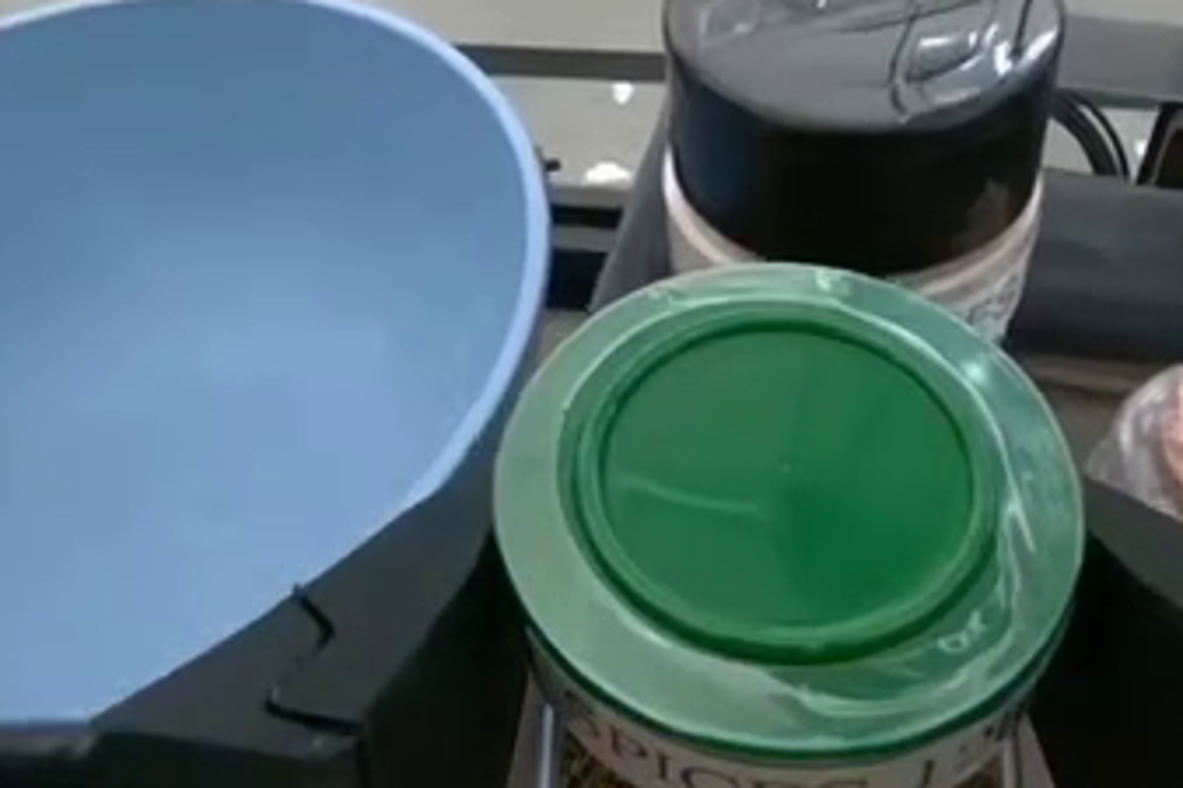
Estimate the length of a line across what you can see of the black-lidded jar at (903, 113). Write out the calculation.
Real span ≈ 4.2 cm
Endpoints: (669, 72), (1045, 139)
Span in the image = √((1045 − 669)² + (139 − 72)²) = 382 px
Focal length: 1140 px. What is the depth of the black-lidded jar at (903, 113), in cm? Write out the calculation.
Distance = focal length × real span ÷ span in the image = 1140 × 4.2 ÷ 382 = 12.5 cm
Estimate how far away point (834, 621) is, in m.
0.077
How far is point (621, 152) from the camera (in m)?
1.535
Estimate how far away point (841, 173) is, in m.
0.118
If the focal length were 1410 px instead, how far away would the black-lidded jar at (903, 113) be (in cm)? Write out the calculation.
Distance = focal length × real span ÷ span in the image = 1410 × 4.2 ÷ 382 = 15.5 cm
